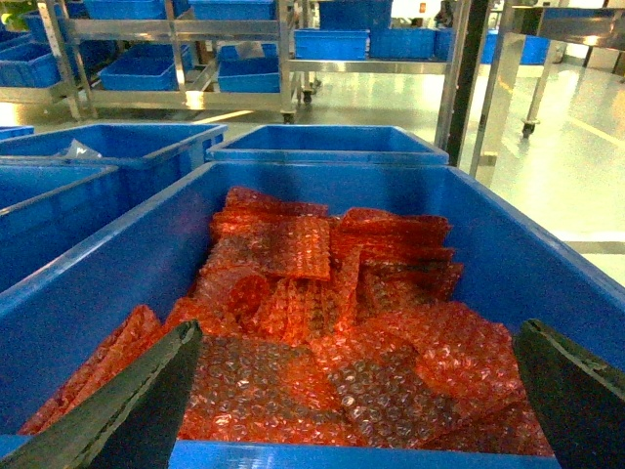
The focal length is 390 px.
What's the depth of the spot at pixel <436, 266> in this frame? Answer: 47.1 centimeters
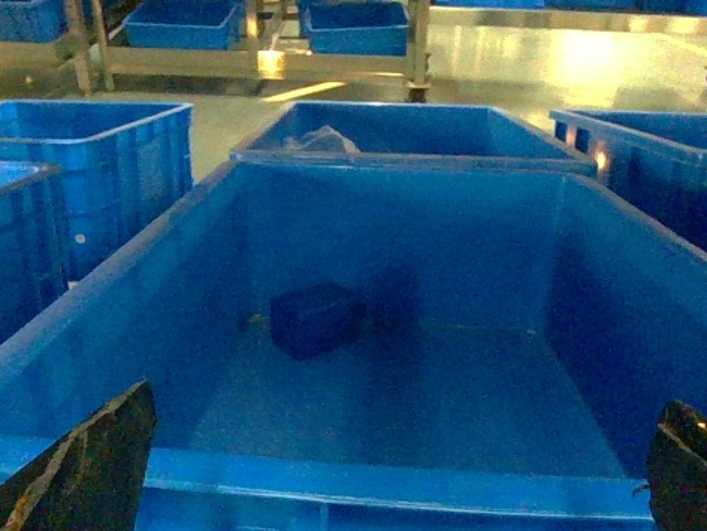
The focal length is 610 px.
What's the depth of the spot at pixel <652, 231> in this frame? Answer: 38.4 centimeters
